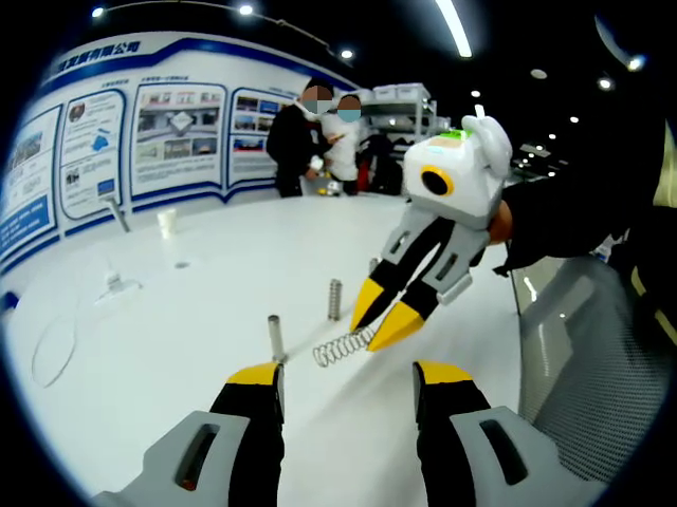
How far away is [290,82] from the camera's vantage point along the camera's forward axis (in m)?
2.024

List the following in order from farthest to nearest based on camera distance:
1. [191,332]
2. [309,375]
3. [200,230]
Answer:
1. [200,230]
2. [191,332]
3. [309,375]

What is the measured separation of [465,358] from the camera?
0.223 meters

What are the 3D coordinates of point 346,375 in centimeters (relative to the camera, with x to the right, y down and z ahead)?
(0.2, 11.7, 20.6)

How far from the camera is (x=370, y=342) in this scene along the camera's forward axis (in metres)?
0.164

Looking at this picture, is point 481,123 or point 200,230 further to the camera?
point 200,230

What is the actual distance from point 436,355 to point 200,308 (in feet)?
1.066

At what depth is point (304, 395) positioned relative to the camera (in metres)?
0.179

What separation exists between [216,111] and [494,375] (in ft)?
8.153

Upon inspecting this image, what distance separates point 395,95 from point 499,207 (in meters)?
2.634

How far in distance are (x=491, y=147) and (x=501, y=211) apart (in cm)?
7.9

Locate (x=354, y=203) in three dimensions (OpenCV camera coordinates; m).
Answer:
(0.060, -0.316, 1.231)

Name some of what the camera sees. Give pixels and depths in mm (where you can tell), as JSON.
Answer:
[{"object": "mesh chair", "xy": [603, 360]}, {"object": "bare pin", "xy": [276, 336], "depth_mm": 197}]

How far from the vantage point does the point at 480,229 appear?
0.152 meters

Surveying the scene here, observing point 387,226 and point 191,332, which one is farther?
point 387,226

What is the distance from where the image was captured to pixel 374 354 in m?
0.235

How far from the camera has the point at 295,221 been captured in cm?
77.0

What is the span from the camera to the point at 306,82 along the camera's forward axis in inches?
85.94
